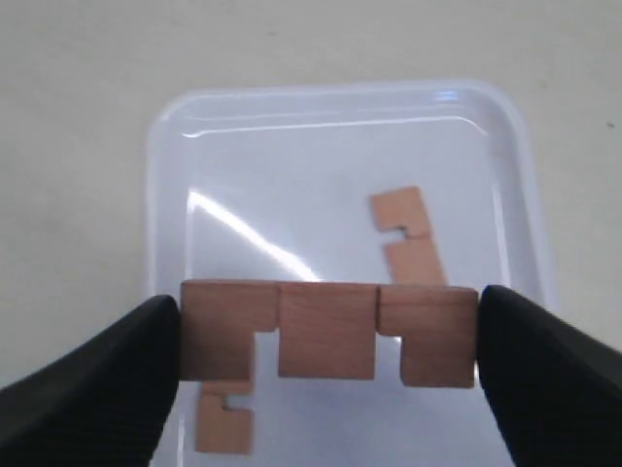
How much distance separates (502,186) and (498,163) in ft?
0.040

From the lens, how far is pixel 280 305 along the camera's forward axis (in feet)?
0.412

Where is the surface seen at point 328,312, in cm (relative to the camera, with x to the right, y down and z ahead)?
(0.5, 2.6, 12.6)

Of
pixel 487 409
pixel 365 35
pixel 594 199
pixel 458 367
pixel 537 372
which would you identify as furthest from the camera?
pixel 365 35

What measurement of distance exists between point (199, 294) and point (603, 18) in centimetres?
27.4

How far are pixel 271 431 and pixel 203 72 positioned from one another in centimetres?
19.2

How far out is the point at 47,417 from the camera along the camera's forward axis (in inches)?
2.58

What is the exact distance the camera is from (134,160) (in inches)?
10.27

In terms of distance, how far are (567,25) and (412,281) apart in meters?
0.170

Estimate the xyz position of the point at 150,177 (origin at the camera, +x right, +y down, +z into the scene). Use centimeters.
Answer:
(-8.5, -2.0, 25.6)

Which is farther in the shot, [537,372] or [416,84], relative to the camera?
[416,84]

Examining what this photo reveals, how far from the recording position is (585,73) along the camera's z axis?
10.35 inches

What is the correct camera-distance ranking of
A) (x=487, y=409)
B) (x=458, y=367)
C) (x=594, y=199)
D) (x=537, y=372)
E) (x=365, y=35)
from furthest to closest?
(x=365, y=35)
(x=594, y=199)
(x=487, y=409)
(x=458, y=367)
(x=537, y=372)

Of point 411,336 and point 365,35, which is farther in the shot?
point 365,35

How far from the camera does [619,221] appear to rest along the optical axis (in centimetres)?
24.3

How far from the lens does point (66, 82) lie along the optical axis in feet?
0.898

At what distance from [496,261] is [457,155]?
5.8 centimetres

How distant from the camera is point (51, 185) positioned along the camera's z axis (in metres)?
0.260

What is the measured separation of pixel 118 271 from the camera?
0.247 metres

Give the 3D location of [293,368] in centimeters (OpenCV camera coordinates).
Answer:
(-0.4, 4.0, 12.4)

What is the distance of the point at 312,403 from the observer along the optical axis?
8.98 inches

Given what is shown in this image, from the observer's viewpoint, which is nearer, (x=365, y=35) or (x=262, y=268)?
(x=262, y=268)

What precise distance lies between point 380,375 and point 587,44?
0.211 m
